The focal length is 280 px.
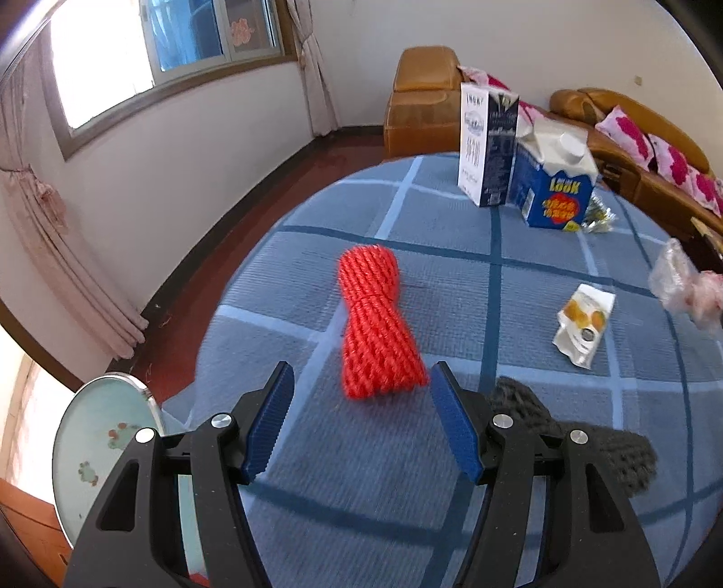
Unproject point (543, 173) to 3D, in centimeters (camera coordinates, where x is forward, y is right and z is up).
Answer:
(20.3, 17.2, 11.6)

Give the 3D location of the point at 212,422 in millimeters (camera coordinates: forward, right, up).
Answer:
(70, -46, -38)

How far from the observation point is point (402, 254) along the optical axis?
0.765 feet

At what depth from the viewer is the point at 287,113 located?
5.571ft

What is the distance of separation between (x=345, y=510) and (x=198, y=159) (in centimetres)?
151.9

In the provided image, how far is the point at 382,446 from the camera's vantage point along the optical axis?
13.4 cm

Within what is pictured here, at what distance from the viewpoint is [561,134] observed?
0.18 m

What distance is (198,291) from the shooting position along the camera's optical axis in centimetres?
116.7

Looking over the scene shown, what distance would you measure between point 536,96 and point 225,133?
2.36 metres

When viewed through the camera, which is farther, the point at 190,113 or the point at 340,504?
the point at 190,113

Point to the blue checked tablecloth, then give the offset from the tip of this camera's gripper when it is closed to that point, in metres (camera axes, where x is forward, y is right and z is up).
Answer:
(504, 347), offset (0.037, 0.096, 0.001)

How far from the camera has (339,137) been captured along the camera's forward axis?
7.476 ft

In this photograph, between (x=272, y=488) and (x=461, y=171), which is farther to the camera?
(x=461, y=171)

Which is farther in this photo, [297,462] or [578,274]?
[578,274]

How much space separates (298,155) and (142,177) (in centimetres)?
136.1

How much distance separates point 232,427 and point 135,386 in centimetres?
19.4

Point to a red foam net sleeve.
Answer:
[377,321]

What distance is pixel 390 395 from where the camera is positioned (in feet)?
0.51

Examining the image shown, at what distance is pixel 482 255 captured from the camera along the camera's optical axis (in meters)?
0.23
